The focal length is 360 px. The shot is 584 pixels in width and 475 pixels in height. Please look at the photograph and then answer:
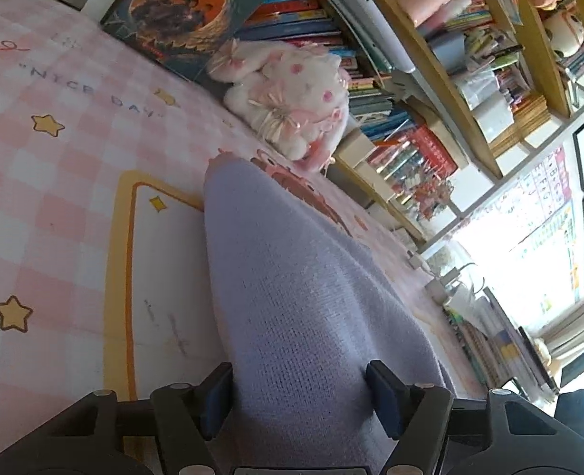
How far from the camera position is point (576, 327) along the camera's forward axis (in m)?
2.63

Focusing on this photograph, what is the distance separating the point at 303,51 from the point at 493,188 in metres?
0.63

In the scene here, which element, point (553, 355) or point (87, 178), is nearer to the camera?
point (87, 178)

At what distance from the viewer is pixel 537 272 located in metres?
1.85

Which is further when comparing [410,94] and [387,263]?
[410,94]

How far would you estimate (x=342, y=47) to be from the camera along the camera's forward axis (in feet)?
1.95

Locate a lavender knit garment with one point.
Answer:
(281,266)

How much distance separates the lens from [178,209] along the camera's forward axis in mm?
231

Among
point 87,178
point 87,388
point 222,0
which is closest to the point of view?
point 87,388

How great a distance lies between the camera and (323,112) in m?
0.52

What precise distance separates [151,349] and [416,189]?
2.613ft

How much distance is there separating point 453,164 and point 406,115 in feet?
0.67

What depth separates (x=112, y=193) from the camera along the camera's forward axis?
190 millimetres

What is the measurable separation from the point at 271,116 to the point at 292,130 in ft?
0.13

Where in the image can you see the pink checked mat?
[16, 193]

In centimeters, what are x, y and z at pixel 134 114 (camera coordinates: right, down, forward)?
(-13.7, -11.1, 27.7)

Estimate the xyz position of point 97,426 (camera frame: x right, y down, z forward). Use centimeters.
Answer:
(-4.7, 4.3, 6.6)

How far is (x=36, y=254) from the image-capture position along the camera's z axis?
124mm

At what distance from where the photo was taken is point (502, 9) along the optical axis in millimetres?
527
